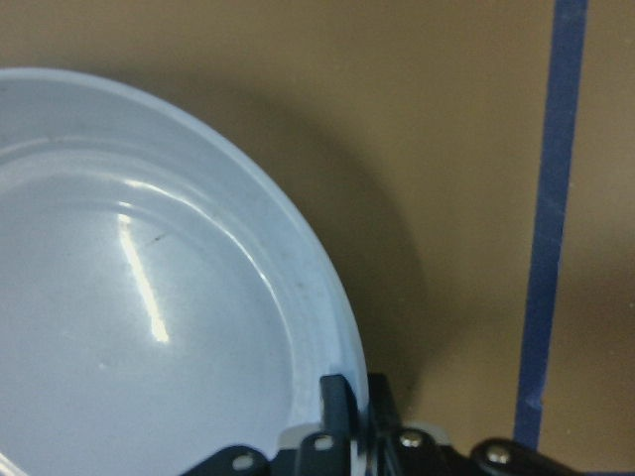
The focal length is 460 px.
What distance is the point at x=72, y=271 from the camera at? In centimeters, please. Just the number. 16.2
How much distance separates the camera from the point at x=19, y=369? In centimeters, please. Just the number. 17.2
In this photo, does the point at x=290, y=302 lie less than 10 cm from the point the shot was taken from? No
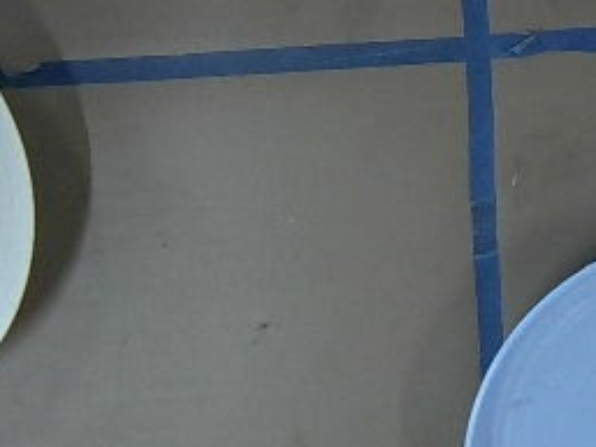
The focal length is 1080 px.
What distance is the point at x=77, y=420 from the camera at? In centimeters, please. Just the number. 47.7
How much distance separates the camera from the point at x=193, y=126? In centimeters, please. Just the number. 44.2
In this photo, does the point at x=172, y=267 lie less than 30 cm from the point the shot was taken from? No
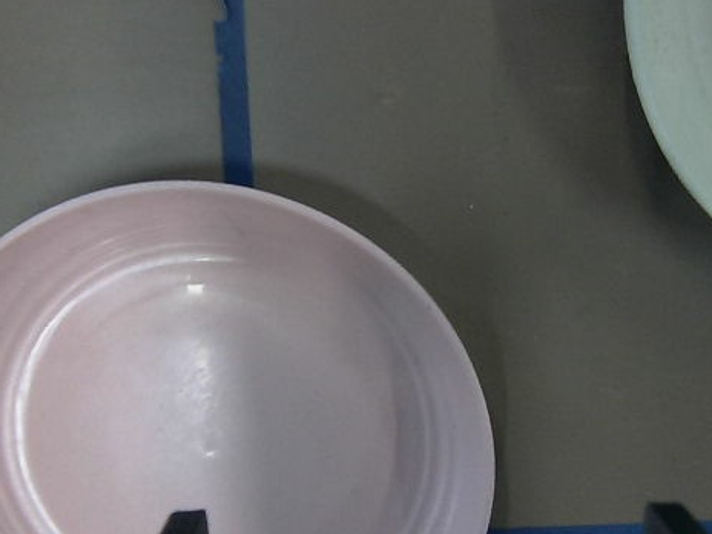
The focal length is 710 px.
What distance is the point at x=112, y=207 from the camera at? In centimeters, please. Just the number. 22.7
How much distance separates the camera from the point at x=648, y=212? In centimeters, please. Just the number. 24.0
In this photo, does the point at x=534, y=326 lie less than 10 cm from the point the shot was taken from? No
